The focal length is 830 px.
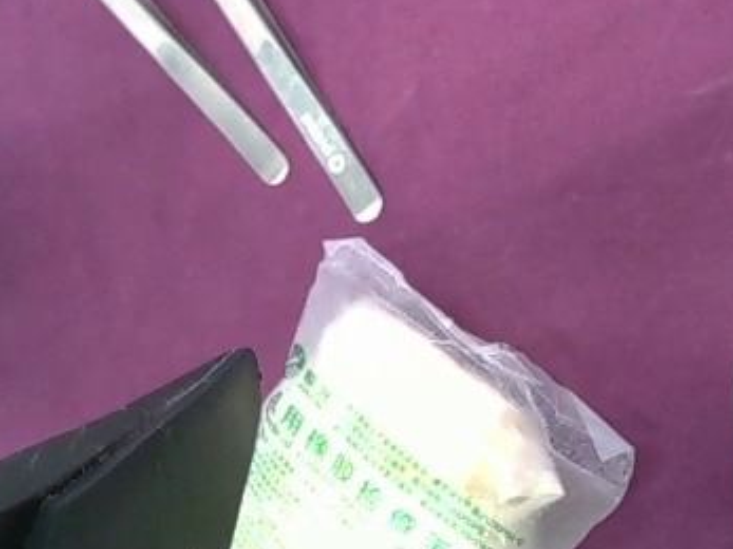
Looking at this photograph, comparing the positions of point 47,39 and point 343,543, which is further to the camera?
point 47,39

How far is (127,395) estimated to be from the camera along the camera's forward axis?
266mm

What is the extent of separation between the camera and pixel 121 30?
269mm

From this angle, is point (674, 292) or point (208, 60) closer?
point (674, 292)

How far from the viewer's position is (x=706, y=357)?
16.8 cm

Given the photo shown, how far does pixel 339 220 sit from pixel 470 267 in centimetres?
4.1

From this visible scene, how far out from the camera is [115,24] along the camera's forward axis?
0.270 metres

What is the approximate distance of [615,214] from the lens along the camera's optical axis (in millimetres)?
179

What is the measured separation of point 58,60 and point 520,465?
0.204 metres

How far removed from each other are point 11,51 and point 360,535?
0.209 metres

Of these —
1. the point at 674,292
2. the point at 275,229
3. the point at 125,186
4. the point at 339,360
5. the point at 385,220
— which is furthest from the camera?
the point at 125,186

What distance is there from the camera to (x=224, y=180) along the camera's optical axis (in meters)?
0.245

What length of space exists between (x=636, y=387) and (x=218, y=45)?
15.2cm

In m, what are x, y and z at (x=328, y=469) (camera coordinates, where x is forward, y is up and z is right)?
(0.190, -0.044, -0.008)

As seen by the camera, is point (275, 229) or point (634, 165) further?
point (275, 229)

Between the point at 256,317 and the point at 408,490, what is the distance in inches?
3.10

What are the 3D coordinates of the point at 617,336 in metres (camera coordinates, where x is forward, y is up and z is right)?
(0.179, -0.014, 0.056)

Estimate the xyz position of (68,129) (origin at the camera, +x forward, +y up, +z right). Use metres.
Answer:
(0.282, 0.046, -0.093)

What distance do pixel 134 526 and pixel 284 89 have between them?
5.78 inches

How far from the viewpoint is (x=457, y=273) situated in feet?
0.663

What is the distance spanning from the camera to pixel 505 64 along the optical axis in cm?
19.5

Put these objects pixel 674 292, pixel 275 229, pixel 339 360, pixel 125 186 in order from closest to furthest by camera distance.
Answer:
pixel 674 292 → pixel 339 360 → pixel 275 229 → pixel 125 186

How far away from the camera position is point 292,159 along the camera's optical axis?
231 millimetres
